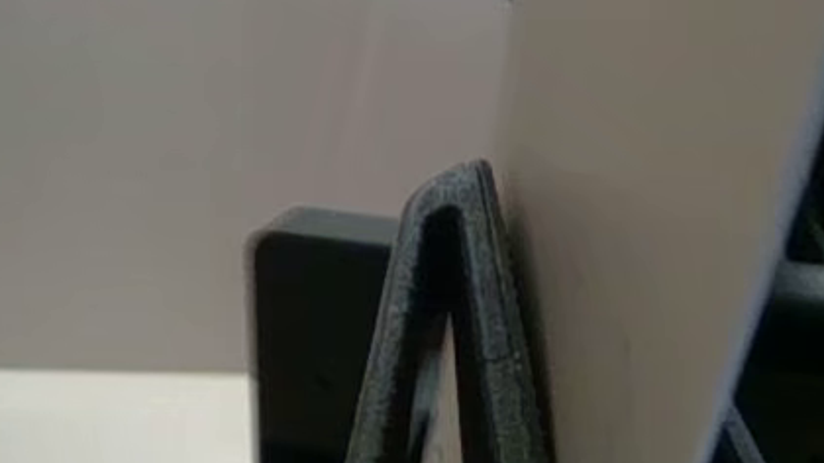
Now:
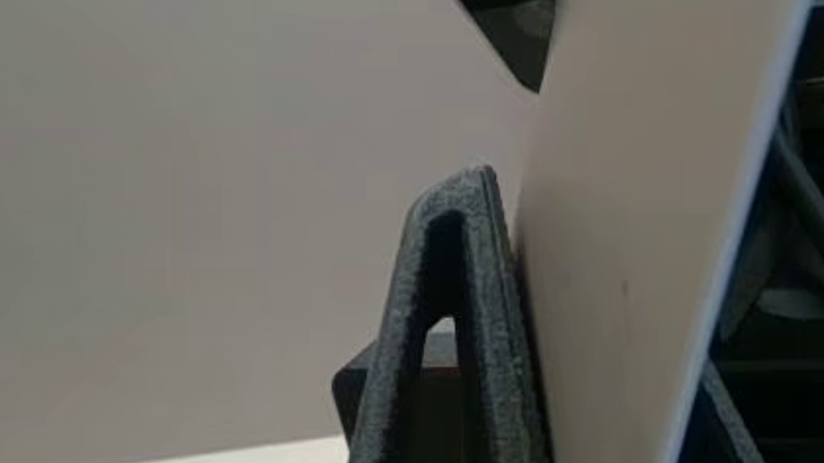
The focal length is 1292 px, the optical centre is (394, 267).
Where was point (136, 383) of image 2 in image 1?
out of view
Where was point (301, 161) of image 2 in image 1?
[45, 81]
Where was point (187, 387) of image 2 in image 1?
out of view
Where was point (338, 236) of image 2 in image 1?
[70, 166]
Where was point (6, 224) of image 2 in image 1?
out of view
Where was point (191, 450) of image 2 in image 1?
out of view
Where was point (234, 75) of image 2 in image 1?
out of view
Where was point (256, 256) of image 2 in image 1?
out of view
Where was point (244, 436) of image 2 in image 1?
out of view
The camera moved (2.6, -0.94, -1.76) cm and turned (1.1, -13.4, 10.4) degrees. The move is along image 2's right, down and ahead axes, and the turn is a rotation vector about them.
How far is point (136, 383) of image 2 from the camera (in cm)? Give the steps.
Same point in image 1: out of view, so can't triangulate
Depth by eye ≈ 111.1 cm
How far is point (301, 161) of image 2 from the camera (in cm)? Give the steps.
Same point in image 1: (45, 81)
Lens distortion: small
With the camera's turn undone = (45, 81) rotated by (-1.1, 13.4, -10.4) degrees = (330, 149)
Disparity in x = 330 − 301 = 29 px
Pixels from centre = 330 − 394 = -64 px
Depth = (focal length × move right − pixels from centre × move ahead) / disparity = (1292 × 2.6 − (-64) × (-1.76)) / 29 = (3359.2 − 112.64) / 29 = 3246.56 / 29 = 112.0 cm
